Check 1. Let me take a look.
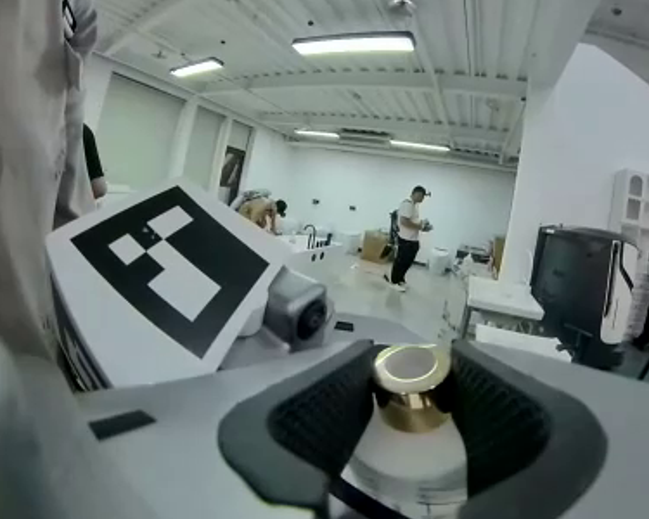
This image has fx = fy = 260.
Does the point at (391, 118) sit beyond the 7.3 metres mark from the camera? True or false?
false

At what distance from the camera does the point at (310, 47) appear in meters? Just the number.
1.96

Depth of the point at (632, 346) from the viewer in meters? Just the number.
1.39

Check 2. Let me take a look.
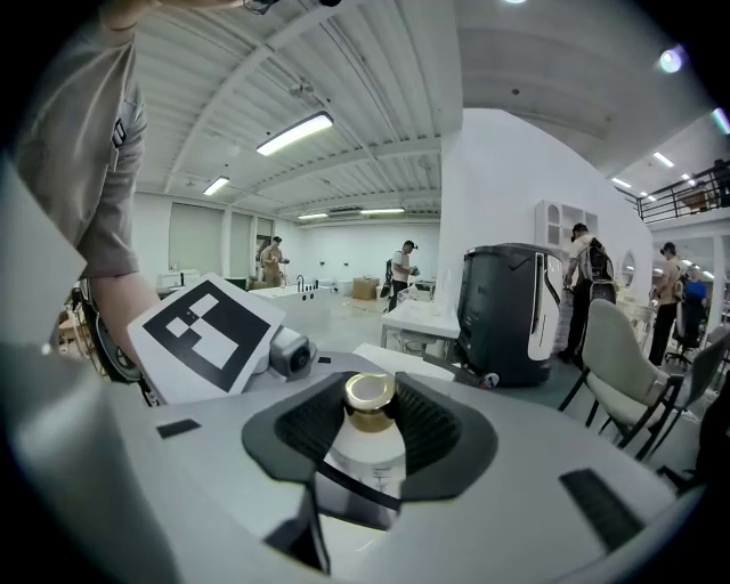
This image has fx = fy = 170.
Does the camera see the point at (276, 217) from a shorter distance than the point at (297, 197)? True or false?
false

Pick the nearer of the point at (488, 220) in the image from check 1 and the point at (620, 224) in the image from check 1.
point at (620, 224) in the image from check 1

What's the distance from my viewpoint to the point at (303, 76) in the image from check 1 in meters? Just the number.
3.18

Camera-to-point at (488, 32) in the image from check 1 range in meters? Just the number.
1.35

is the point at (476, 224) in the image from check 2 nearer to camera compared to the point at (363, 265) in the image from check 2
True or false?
true

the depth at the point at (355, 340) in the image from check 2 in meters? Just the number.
2.62

